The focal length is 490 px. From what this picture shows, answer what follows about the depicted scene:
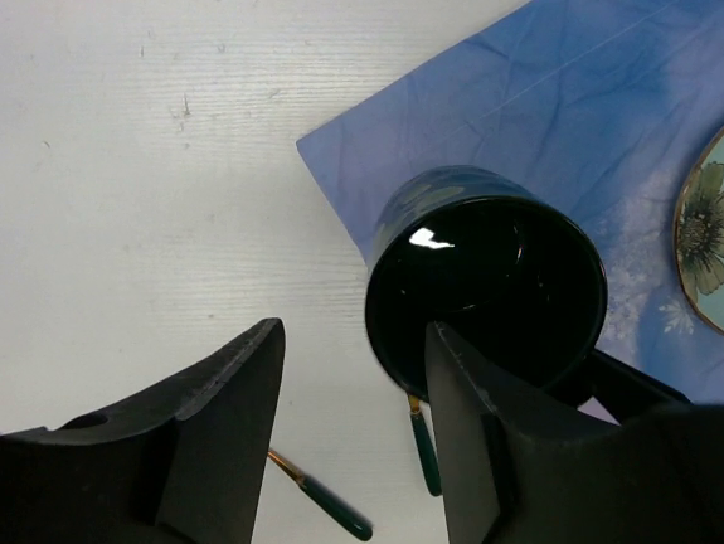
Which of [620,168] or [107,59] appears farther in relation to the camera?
[620,168]

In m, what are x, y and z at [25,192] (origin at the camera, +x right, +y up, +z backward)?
(-0.228, 0.054, -0.336)

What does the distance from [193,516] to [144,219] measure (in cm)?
30.7

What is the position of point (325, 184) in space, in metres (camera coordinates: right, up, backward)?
(-0.025, 0.060, -0.340)

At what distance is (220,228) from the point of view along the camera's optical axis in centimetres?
34.8

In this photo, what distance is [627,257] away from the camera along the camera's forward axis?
36.1cm

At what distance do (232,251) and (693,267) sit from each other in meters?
0.34

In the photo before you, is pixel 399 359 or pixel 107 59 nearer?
pixel 399 359

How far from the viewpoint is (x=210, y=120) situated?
327mm

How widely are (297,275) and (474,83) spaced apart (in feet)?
0.59

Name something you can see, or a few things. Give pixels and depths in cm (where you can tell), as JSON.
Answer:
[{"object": "mug", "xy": [491, 290]}, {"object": "cloth", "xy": [579, 88], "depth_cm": 32.6}, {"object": "table", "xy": [140, 151], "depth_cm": 33.1}]

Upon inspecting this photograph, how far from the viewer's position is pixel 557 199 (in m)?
0.35

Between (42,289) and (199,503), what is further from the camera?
(42,289)

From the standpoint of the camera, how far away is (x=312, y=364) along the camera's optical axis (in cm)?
38.1

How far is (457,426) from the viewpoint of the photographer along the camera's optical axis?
0.316ft

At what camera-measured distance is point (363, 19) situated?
0.31 meters

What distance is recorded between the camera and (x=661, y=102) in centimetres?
33.0

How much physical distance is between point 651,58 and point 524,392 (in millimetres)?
329
